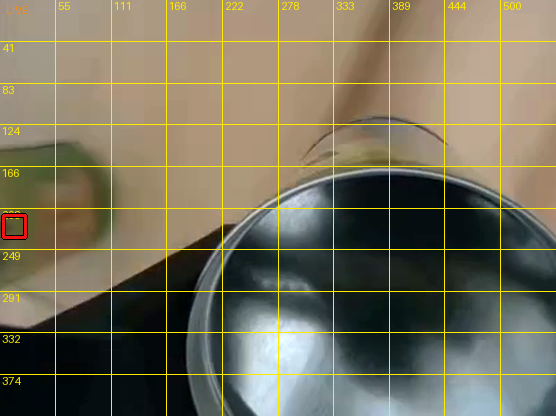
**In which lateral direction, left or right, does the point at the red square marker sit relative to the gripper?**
left

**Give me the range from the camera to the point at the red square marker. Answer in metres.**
0.170

